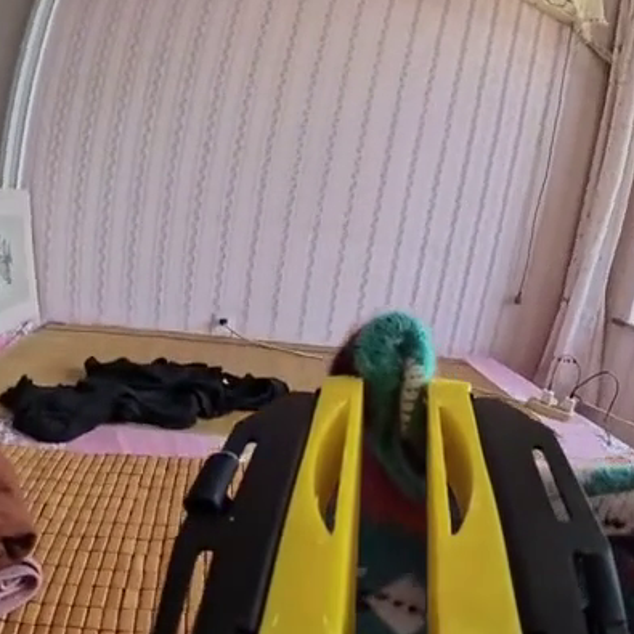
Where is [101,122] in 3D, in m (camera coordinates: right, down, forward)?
(-0.815, -0.723, 1.543)

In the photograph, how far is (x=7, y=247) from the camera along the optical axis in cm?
137.1

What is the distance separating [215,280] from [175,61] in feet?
2.761

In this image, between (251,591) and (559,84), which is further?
(559,84)

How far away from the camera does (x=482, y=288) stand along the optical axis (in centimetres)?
192.6

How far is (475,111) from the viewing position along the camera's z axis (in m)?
1.723

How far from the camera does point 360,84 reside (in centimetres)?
164.5

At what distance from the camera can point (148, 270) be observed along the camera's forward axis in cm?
169.3

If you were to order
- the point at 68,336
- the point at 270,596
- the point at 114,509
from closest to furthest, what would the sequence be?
the point at 270,596
the point at 114,509
the point at 68,336

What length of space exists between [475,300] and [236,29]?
149.3 cm

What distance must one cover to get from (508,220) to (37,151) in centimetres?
193.9

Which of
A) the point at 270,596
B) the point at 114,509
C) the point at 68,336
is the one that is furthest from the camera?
the point at 68,336

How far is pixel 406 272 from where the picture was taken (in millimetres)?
1860

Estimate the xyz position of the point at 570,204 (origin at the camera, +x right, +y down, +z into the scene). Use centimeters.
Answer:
(116.4, -56.1, 187.8)

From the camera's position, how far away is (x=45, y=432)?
2.759 feet

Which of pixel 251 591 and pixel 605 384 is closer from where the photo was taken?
pixel 251 591

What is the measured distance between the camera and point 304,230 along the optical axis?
1.761 metres

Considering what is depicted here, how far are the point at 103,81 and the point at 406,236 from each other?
4.383 feet

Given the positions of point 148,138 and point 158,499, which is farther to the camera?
point 148,138

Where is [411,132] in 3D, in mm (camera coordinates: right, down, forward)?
(354, -745, 1717)

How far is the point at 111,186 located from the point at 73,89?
1.369 ft

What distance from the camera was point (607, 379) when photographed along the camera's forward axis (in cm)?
173.8

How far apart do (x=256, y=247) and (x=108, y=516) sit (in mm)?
1239
